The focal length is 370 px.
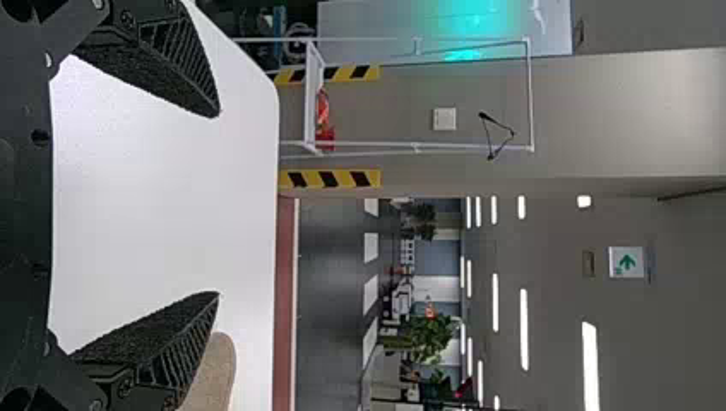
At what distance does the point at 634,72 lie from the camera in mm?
1942

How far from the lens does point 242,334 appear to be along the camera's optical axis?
1.615 feet

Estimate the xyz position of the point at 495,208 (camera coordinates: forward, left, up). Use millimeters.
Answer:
(8064, -2885, -90)

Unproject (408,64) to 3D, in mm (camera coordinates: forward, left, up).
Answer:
(2160, -264, 816)

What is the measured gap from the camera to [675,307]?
8.055 ft

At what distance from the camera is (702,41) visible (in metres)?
2.21

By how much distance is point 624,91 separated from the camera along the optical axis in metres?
1.94

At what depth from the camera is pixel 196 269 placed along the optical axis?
395mm

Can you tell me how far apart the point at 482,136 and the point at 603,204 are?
2.14 meters

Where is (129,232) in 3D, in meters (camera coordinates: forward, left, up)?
(0.307, 0.195, -0.023)

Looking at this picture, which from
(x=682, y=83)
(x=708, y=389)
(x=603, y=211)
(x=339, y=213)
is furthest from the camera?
(x=339, y=213)

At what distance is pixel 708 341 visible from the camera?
7.153 feet

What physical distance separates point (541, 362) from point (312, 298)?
3.62 m

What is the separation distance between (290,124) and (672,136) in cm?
204.6

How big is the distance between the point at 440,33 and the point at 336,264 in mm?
3050

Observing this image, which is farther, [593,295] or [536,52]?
[593,295]

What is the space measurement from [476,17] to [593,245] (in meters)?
2.63

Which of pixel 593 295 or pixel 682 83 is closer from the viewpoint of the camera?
pixel 682 83

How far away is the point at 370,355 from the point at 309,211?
4745 mm

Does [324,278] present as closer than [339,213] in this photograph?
Yes

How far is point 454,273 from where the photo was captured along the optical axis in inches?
507.78

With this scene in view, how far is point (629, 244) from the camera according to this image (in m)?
3.00

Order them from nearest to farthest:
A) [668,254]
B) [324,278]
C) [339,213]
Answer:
[668,254] → [324,278] → [339,213]
